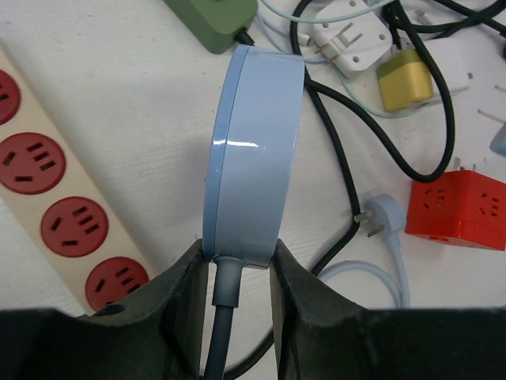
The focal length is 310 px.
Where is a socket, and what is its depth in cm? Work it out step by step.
Location: (32, 166)
Opposite edges: (32, 133), (32, 194)
Size in the image = 194 − 133 = 61 px
Real size ≈ 3.6 cm
Distance from the camera = focal length × real size / size in the image = 310 × 3.6 / 61 = 18.3 cm
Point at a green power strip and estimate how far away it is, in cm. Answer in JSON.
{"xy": [215, 21], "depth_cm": 22.0}
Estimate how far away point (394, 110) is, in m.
0.294
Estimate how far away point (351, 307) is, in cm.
7.2
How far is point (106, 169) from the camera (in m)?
0.218
